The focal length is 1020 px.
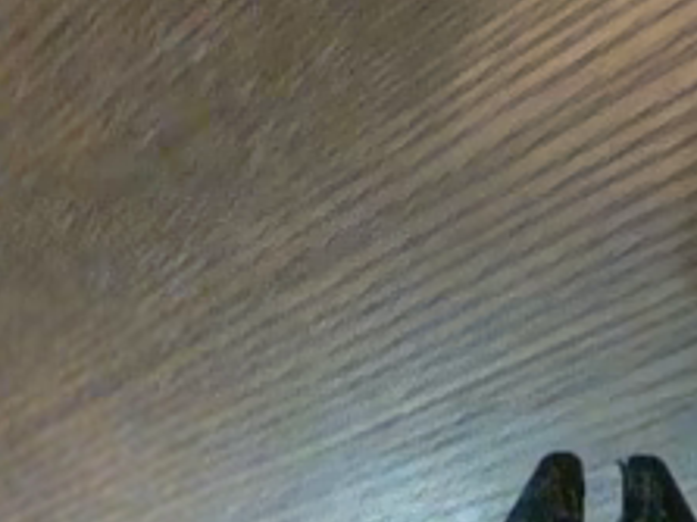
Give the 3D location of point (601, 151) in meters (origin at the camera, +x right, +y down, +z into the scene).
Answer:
(0.026, -0.011, 0.103)

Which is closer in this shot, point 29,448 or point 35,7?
point 35,7

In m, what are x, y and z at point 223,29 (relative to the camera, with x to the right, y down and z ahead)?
(-0.014, -0.028, 0.128)

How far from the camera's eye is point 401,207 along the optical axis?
12.1 cm

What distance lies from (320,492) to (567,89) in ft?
0.228

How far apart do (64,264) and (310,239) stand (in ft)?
0.150

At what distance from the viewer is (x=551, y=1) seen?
10.1cm

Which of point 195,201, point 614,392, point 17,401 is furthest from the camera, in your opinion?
point 17,401

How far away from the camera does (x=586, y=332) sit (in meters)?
0.112

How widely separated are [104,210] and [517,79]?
6.8 cm

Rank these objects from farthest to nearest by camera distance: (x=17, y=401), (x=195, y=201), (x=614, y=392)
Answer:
(x=17, y=401), (x=195, y=201), (x=614, y=392)

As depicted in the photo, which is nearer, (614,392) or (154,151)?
(614,392)

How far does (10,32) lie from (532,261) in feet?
0.267

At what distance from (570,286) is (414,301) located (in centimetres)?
2.1

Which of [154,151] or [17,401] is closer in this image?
[154,151]

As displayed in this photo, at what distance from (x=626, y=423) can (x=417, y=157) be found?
0.038m

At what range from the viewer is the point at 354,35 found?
117 mm

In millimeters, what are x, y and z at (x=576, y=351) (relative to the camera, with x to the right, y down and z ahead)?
(26, 10, 114)

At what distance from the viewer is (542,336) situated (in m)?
0.116

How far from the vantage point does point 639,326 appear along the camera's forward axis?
0.354 ft

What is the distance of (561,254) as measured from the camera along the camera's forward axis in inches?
4.35

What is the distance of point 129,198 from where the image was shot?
0.484 feet

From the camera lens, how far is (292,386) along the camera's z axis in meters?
0.142
